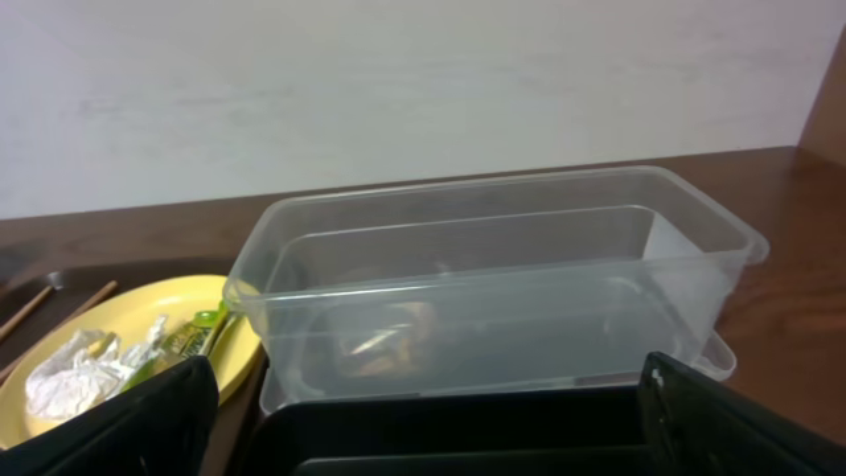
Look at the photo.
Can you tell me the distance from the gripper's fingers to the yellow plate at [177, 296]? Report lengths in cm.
Approx. 38.3 cm.
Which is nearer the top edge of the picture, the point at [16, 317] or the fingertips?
The point at [16, 317].
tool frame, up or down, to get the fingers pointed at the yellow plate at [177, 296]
Down.
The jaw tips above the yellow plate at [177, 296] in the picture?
No.
